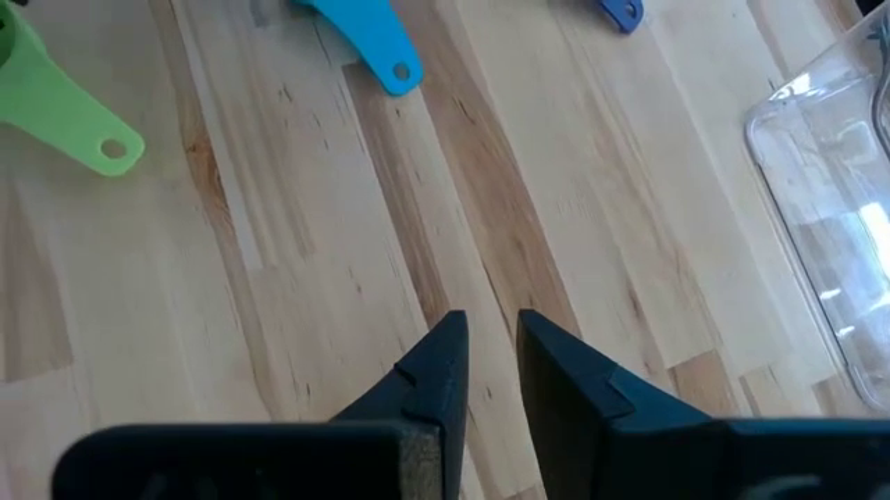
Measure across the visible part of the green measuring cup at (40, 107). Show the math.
True size ≈ 3.6 cm
Edges: (19, 128), (70, 79)
Size in pixels = √((70 − 19)² + (128 − 79)²) = 71 px
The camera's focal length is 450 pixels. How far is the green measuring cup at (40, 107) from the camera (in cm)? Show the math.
Depth = focal length × true size ÷ size in pixels = 450 × 3.6 ÷ 71 = 22.8 cm
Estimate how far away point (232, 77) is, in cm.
27.9
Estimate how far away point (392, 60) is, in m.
0.28
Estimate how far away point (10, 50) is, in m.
0.23
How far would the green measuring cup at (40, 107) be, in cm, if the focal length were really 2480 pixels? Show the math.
Depth = focal length × true size ÷ size in pixels = 2480 × 3.6 ÷ 71 = 125.7 cm
